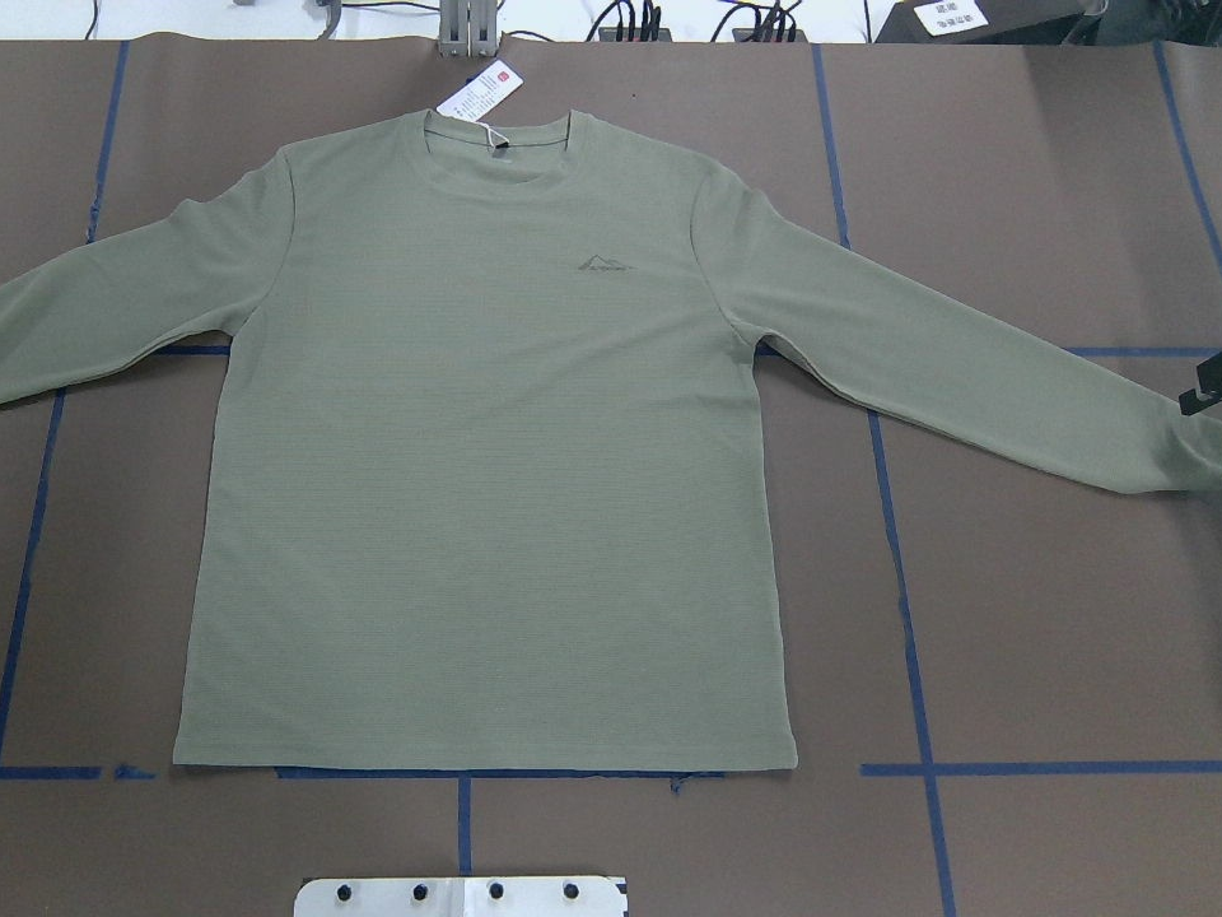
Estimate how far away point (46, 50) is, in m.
1.028
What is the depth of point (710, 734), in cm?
76.5
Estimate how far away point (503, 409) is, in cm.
87.2
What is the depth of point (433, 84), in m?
1.021
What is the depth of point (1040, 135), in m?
0.998
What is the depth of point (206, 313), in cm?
88.8
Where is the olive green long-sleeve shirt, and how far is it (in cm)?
(485, 485), 85.0 cm
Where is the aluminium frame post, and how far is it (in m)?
(467, 27), 0.990 m
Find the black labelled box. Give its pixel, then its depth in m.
(906, 22), 1.112 m
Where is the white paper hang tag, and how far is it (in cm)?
(490, 85), 101.9 cm
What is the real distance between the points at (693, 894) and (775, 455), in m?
0.399
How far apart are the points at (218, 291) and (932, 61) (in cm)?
85.0
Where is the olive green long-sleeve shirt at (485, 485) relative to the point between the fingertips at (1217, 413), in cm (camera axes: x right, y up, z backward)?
-70.5, -7.0, 0.7
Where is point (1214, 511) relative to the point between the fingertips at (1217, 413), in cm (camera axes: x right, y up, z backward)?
-0.6, -9.4, 0.4
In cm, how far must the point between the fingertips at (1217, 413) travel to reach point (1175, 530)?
12.4
